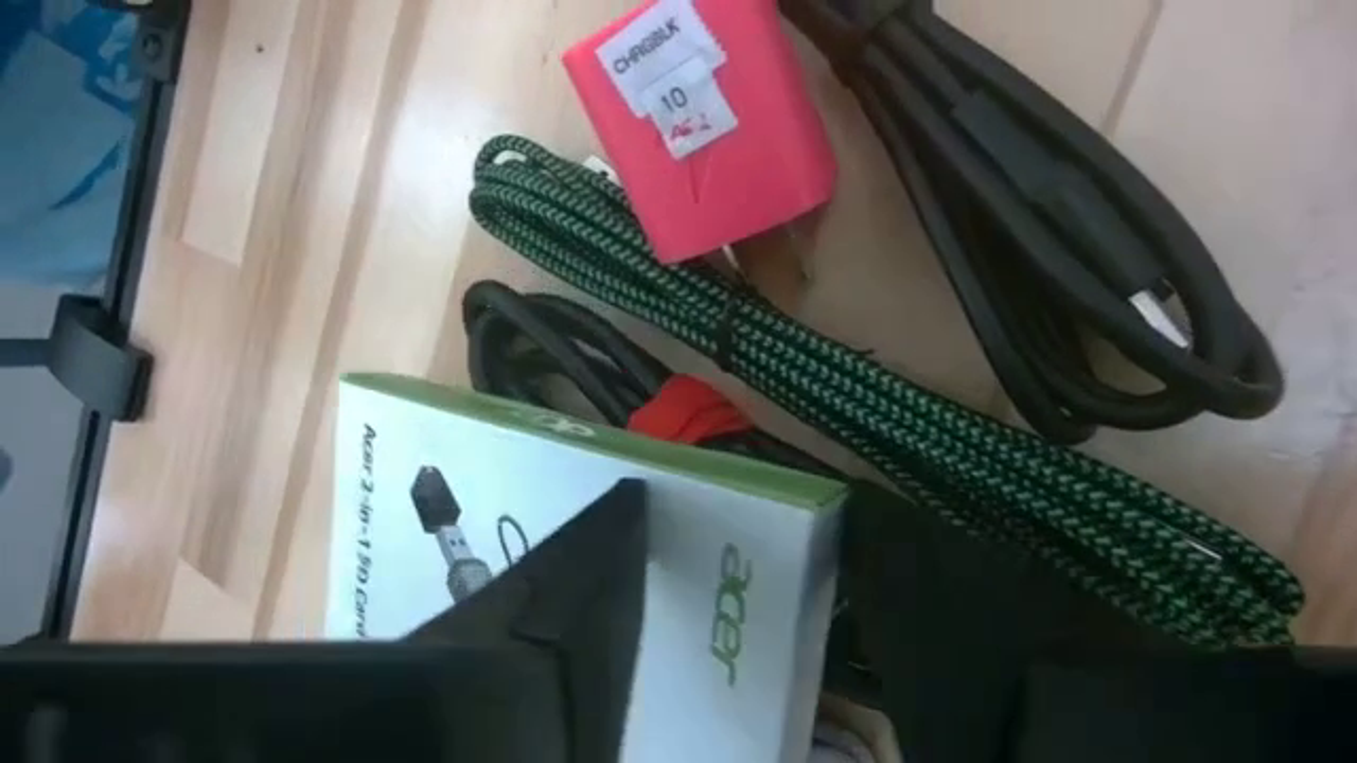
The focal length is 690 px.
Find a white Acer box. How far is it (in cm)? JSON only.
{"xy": [469, 469], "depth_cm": 12.4}
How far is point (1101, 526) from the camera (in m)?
0.105
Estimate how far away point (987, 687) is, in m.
0.065
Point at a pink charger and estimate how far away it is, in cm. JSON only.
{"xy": [685, 75], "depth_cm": 10.5}
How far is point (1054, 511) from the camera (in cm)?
10.6
